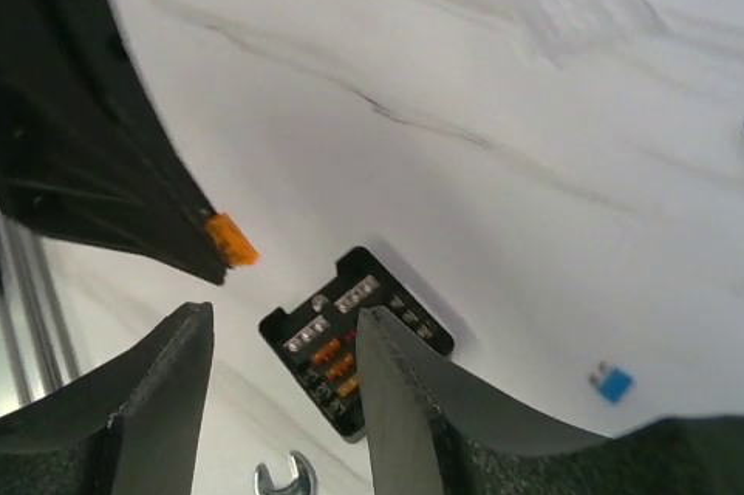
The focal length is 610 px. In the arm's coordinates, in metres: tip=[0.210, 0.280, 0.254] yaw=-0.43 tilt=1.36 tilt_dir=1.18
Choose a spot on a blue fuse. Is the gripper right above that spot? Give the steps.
Blue fuse: at (611, 382)
Spot straight below the gripper: (353, 461)
Offset right in the picture ≈ 0.151 m
Offset up in the picture ≈ 0.038 m
Picture right, in the arm's axes = (cos(yaw), sin(yaw)) = (cos(-0.43), sin(-0.43)) = (0.909, -0.417)
Picture up, in the arm's axes = (-sin(yaw), cos(yaw)) = (0.417, 0.909)
Move = offset right · picture right + offset up · picture up = 0.151 · (0.909, -0.417) + 0.038 · (0.417, 0.909) = (0.153, -0.028) m
New position = tip + move = (0.210, 0.280) + (0.153, -0.028) = (0.363, 0.252) m
Length of the move = √(0.153² + (-0.028)²) = 0.156 m
Lined up (within 0.02 m)? 0.156 ≥ 0.02, so no
